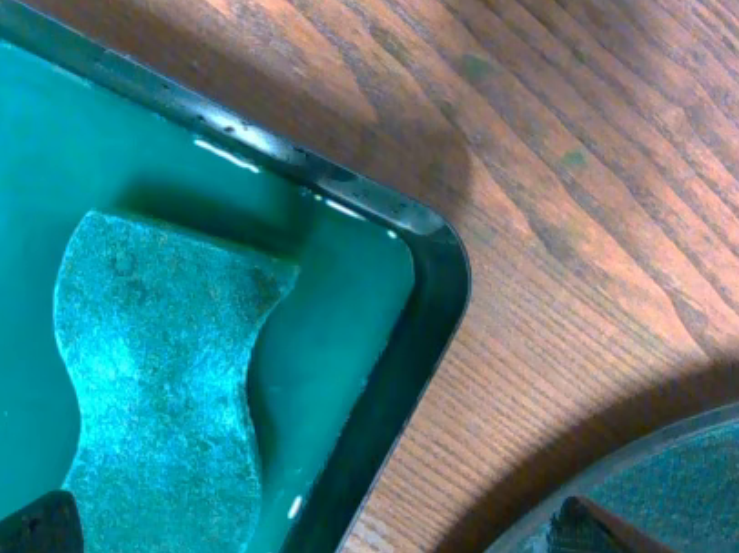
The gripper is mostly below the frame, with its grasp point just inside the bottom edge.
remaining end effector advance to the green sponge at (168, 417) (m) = 0.08
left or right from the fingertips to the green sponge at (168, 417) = left
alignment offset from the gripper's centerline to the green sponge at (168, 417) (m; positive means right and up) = -0.05, -0.04
